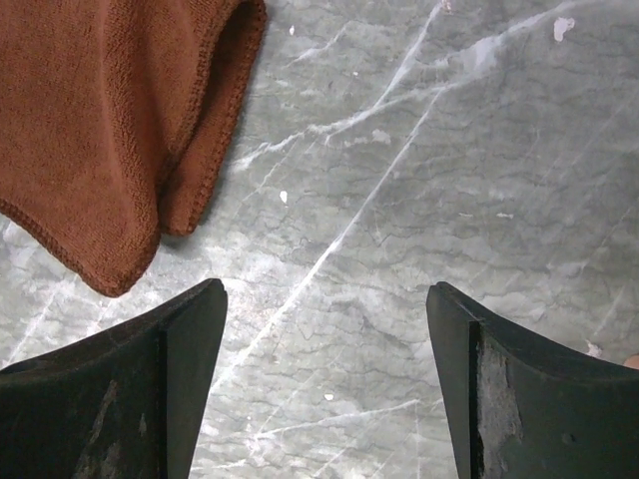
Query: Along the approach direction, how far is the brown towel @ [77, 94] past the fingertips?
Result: 10.4 centimetres.
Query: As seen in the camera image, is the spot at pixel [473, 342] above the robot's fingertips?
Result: No.
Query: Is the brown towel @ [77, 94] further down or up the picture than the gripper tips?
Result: Up.
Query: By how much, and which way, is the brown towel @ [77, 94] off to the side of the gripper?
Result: 12.3 centimetres left.
